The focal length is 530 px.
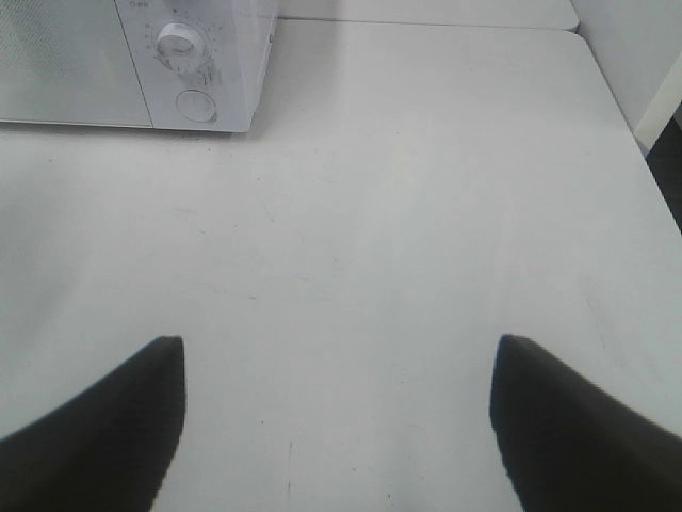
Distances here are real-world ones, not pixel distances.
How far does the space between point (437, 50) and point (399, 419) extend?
0.46 metres

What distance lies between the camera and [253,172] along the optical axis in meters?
0.50

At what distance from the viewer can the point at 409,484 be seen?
33.0 centimetres

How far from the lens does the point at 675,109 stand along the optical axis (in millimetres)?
542

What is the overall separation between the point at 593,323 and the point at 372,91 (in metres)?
0.33

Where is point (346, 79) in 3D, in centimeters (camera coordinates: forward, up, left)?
(60.6, 17.7, -0.7)

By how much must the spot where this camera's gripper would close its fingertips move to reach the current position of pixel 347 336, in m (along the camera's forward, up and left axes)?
(0.274, -0.044, -0.005)

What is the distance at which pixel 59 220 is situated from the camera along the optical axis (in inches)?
18.16

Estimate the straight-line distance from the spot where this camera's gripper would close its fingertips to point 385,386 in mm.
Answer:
262

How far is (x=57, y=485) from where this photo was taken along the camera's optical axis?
0.216 ft

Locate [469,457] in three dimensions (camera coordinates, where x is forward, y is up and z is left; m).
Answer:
(0.342, -0.141, -0.082)

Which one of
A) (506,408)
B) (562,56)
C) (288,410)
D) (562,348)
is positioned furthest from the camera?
(562,56)

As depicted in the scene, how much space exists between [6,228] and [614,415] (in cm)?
49.3

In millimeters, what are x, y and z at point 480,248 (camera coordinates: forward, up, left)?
(452, -11, -118)

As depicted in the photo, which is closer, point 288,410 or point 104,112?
point 288,410

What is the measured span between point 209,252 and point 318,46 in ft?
1.07

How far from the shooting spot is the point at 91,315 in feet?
1.32

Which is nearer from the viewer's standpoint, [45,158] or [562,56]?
[45,158]

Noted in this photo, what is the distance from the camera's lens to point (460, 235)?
1.513ft

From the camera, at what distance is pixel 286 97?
581 millimetres

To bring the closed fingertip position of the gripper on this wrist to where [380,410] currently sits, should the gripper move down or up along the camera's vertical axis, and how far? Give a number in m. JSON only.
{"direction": "down", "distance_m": 0.086}

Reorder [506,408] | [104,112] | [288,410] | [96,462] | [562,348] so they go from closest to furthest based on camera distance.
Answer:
1. [96,462]
2. [506,408]
3. [288,410]
4. [562,348]
5. [104,112]

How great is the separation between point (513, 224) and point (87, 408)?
0.43 m

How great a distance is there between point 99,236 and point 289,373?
0.21m

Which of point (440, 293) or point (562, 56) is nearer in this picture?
point (440, 293)

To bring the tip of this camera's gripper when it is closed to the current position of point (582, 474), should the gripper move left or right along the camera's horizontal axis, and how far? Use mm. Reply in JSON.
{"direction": "right", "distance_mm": 38}

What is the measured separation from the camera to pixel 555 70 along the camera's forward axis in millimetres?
629
